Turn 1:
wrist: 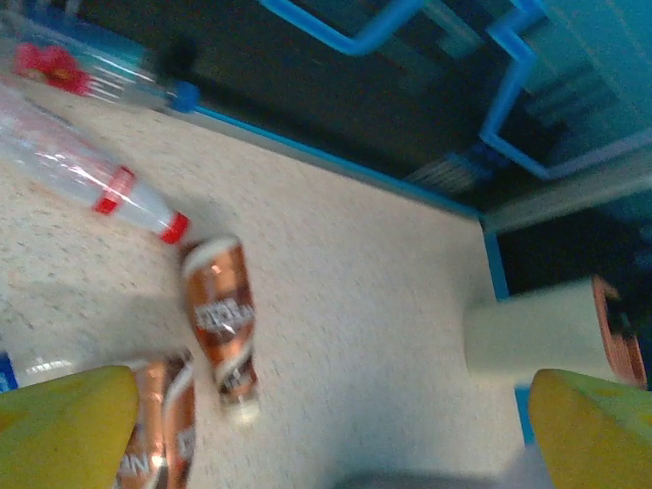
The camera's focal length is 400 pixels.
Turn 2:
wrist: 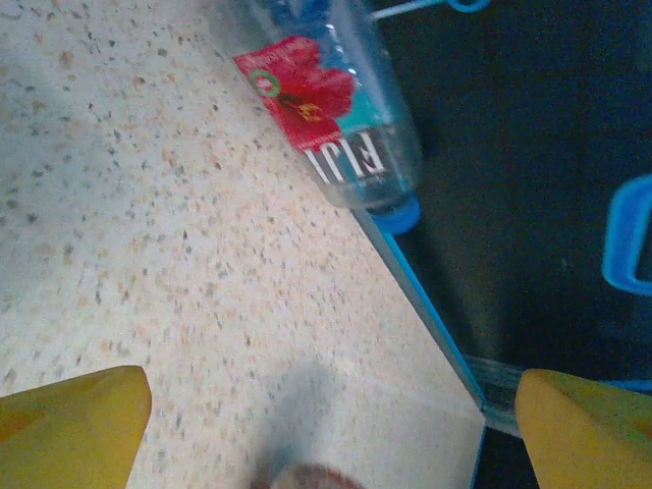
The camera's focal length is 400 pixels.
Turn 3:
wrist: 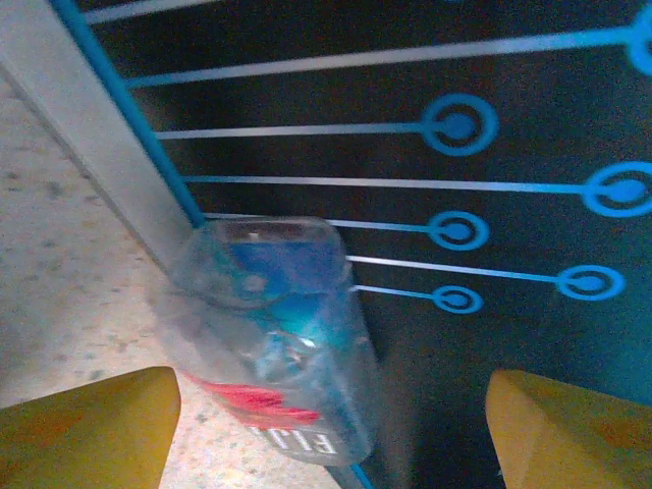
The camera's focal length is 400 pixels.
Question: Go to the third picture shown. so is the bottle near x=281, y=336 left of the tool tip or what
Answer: yes

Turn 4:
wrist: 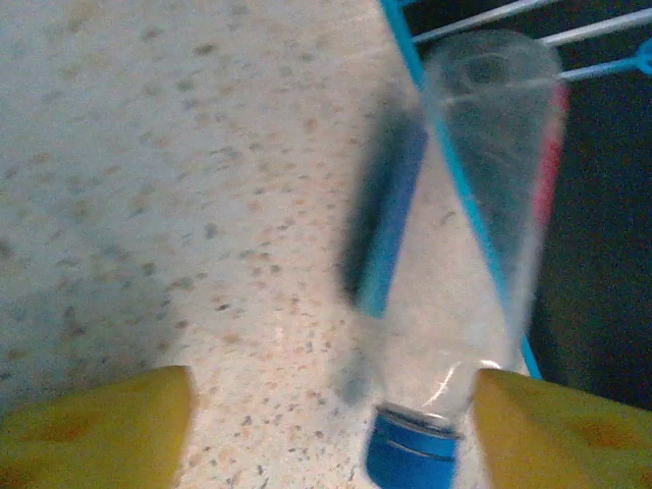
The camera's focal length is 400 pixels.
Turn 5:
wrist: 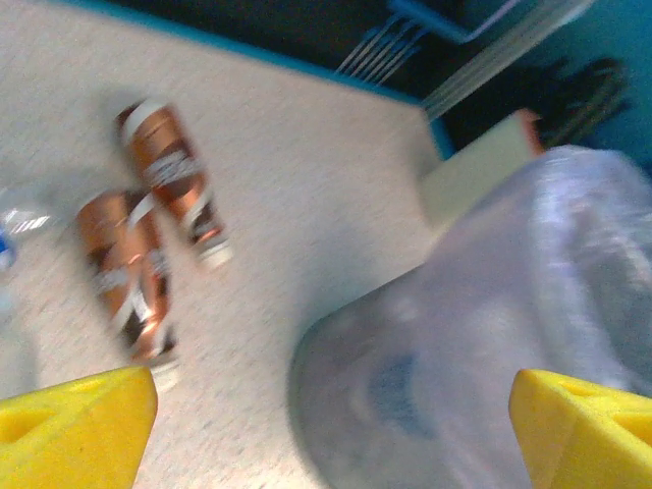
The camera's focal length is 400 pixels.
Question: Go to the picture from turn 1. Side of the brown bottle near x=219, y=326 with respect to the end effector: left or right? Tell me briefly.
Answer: Should be left.

